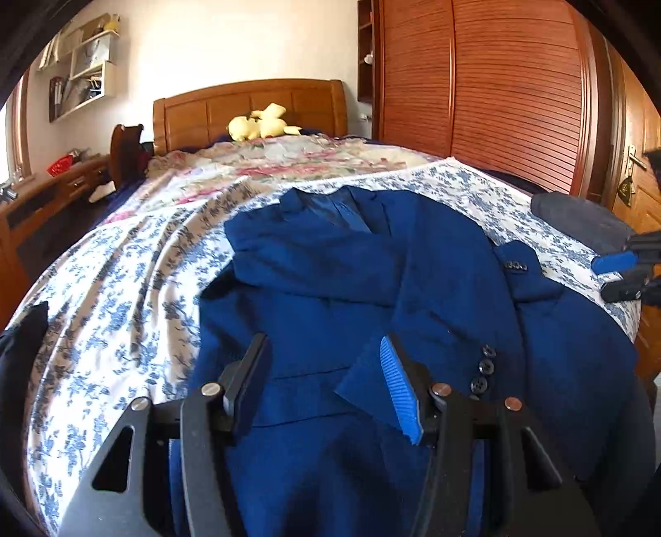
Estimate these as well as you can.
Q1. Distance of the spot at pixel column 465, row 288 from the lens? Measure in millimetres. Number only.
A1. 271

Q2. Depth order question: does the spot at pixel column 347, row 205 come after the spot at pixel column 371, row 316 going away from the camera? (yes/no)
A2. yes

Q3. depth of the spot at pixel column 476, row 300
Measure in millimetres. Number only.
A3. 246

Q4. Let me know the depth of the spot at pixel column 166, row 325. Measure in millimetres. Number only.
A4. 232

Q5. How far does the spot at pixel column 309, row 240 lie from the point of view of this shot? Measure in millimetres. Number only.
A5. 377

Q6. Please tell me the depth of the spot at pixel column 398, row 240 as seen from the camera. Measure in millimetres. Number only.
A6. 378

